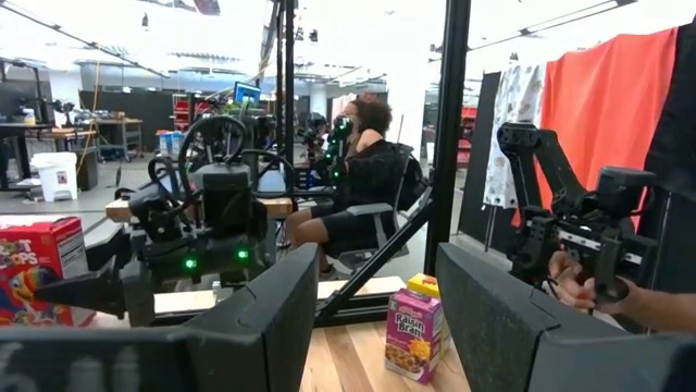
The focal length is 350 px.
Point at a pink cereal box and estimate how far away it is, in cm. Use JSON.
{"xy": [414, 316], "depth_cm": 51.4}
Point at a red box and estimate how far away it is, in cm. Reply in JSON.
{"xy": [41, 239], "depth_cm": 37.2}
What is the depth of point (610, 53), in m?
2.32
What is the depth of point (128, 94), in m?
5.00
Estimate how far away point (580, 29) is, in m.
3.71
